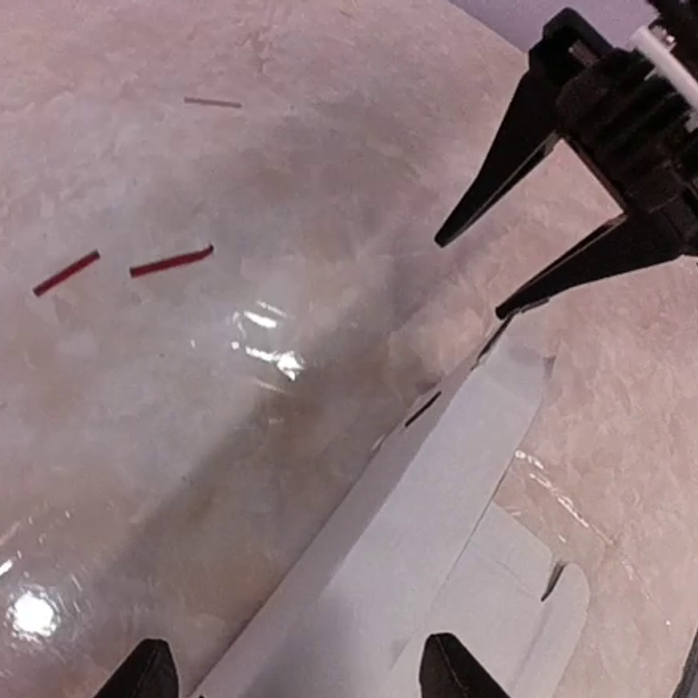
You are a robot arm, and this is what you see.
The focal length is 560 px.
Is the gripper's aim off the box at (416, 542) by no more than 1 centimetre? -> no
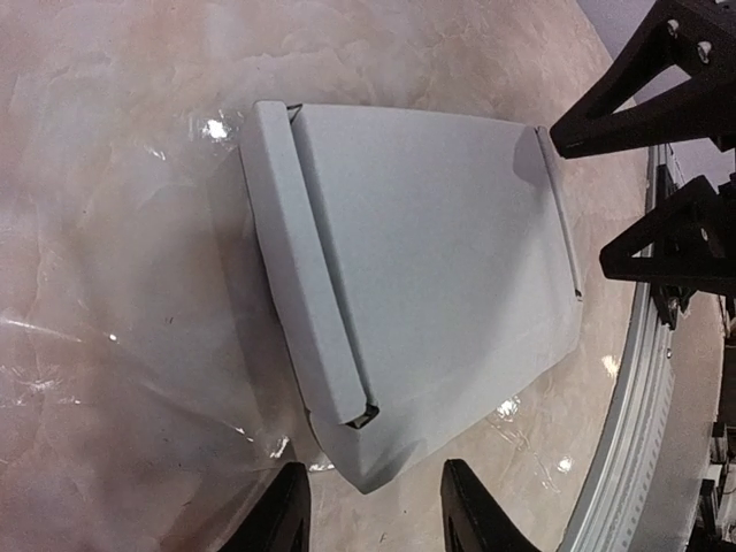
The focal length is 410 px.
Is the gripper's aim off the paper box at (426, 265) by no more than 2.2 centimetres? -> no
